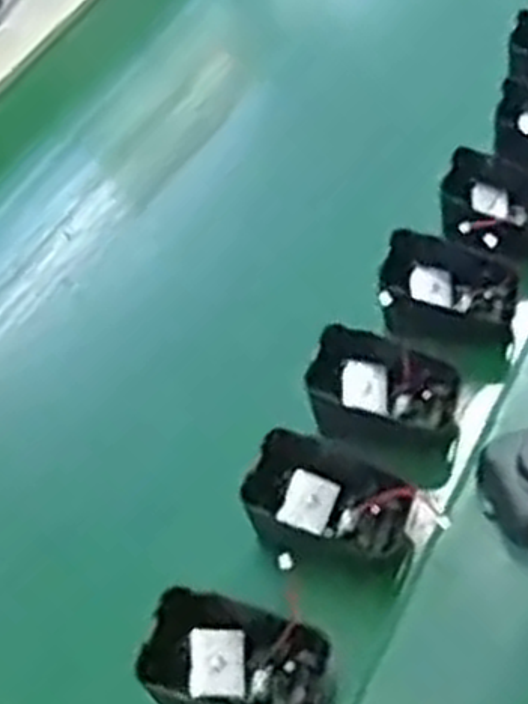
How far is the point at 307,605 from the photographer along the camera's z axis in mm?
469

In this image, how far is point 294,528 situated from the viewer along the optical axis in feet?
1.57

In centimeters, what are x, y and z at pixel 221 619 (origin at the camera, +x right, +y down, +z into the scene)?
(-1.6, 10.5, 44.9)

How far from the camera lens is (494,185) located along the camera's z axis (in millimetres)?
606

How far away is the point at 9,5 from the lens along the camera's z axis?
840 millimetres

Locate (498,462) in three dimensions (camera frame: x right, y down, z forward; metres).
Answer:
(0.101, 0.047, 0.479)

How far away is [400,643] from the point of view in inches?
17.82

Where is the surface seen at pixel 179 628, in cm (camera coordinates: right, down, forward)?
(-3.2, 10.6, 43.8)

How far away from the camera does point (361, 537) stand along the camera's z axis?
1.576 ft

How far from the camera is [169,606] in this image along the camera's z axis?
0.44 m

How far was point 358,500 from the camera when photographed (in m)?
0.49

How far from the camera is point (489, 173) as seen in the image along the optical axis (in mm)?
608
